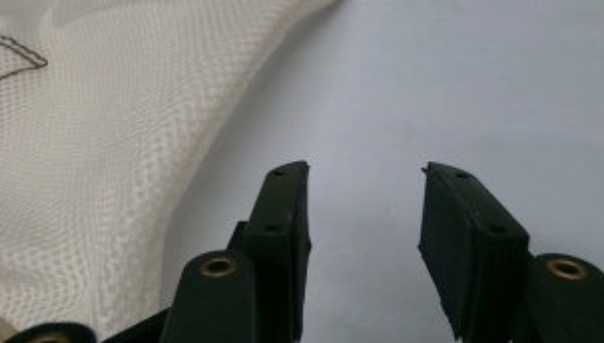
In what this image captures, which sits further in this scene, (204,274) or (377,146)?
(377,146)

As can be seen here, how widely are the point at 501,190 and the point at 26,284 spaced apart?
18.4 cm

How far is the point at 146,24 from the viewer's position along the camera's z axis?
242 millimetres

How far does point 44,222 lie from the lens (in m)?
0.187

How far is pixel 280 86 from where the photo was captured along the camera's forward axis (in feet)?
0.726

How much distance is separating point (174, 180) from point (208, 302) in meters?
0.111

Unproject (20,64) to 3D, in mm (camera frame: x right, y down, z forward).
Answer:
(-161, -61, 259)

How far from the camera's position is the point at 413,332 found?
0.452 feet

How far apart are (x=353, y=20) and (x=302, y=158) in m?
0.096

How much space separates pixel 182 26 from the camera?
22.8 cm

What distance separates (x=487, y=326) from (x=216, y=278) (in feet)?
0.165

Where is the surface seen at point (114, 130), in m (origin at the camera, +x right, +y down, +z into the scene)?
(-0.087, -0.019, 0.207)

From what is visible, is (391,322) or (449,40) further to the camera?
(449,40)

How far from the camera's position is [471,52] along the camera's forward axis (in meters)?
0.207

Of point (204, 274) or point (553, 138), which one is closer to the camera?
point (204, 274)

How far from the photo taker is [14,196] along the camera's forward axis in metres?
0.205

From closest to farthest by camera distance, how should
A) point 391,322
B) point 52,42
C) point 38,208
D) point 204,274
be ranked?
point 204,274 < point 391,322 < point 38,208 < point 52,42

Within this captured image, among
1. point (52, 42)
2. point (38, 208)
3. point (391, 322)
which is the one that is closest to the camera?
point (391, 322)

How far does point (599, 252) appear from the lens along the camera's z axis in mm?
140

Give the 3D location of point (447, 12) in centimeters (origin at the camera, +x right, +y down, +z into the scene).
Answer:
(7.8, -8.4, 22.8)

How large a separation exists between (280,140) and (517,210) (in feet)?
0.340

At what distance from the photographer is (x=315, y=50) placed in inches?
9.09

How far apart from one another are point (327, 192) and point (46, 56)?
199 millimetres
